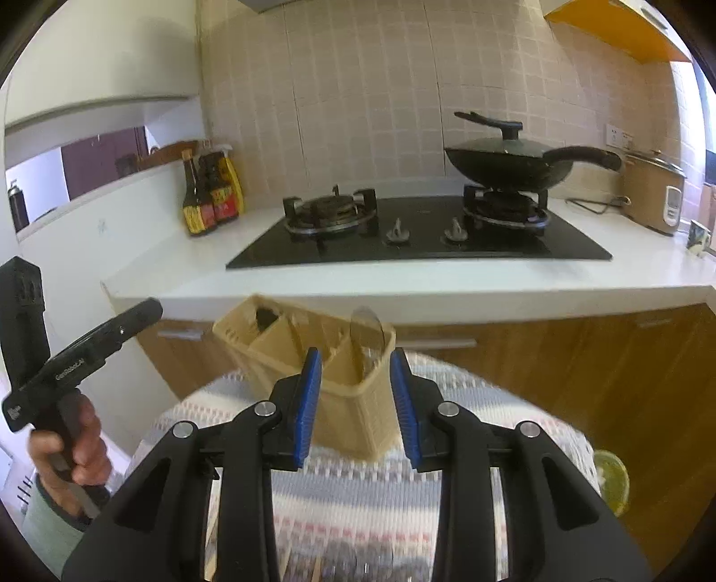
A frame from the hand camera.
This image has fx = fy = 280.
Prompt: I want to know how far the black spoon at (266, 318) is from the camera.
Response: 11.9 in

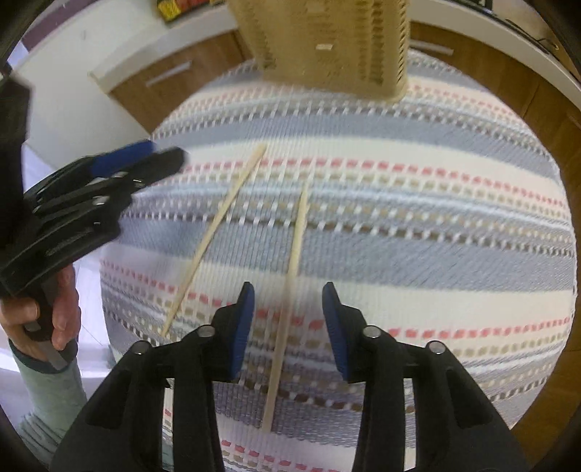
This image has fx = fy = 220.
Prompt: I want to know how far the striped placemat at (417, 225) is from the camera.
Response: 5.7 in

